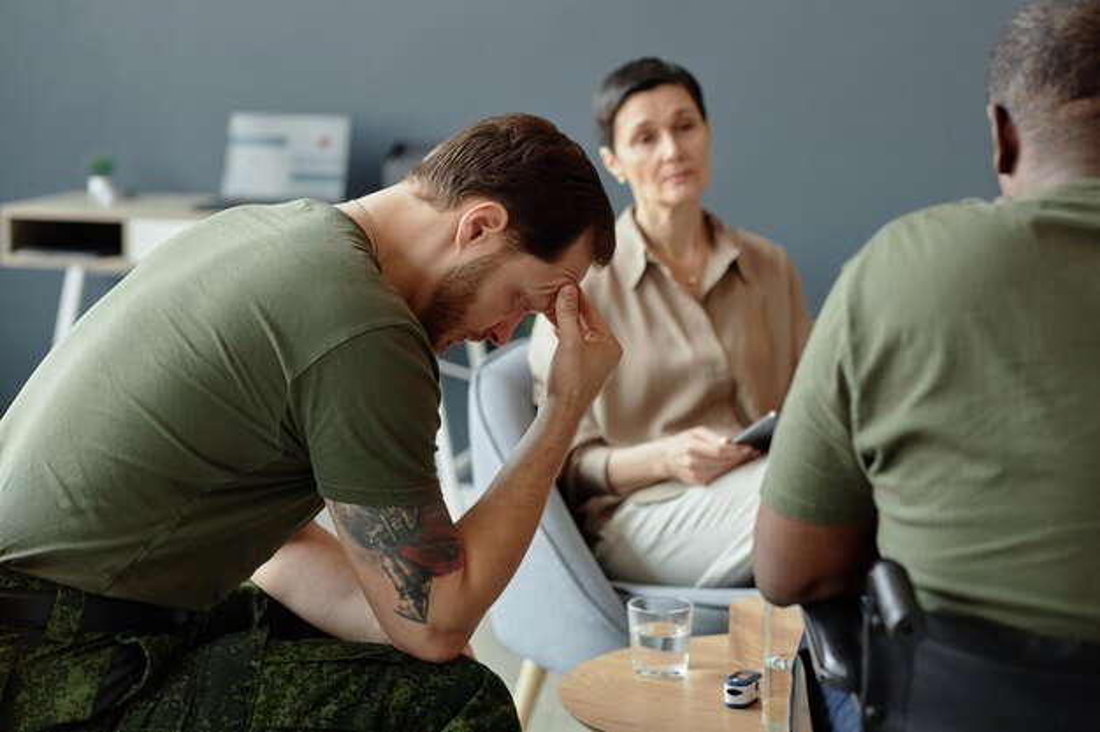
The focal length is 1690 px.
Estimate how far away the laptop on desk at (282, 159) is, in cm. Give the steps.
Opposite edges: (223, 160), (349, 159)
True size ~ 31.1 cm
Size in the image = sqrt((349 - 223)**2 + (160 - 159)**2) = 126 px
Distance from the camera = focal length * true size / size in the image = 1690 * 31.1 / 126 = 417.1 cm
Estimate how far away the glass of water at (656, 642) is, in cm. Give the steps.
Opposite edges: (659, 596), (659, 678)
True size ~ 10.2 cm
Size in the image = 678 - 596 = 82 px
Distance from the camera = focal length * true size / size in the image = 1690 * 10.2 / 82 = 210.2 cm
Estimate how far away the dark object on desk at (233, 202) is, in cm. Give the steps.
Opposite edges: (201, 201), (288, 201)
True size ~ 21.2 cm
Size in the image = 288 - 201 = 87 px
Distance from the camera = focal length * true size / size in the image = 1690 * 21.2 / 87 = 411.8 cm
